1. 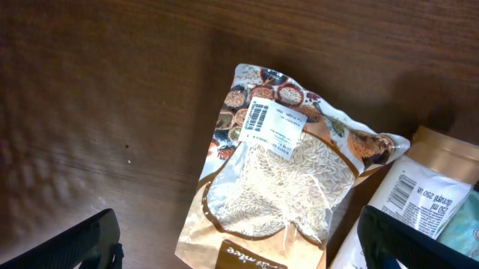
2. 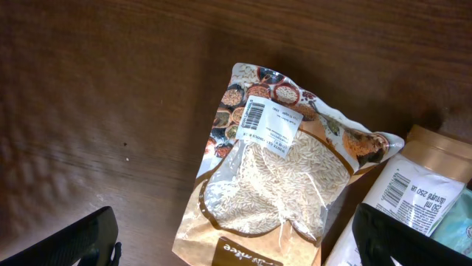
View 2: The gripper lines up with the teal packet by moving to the right.
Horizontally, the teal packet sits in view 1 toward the right.
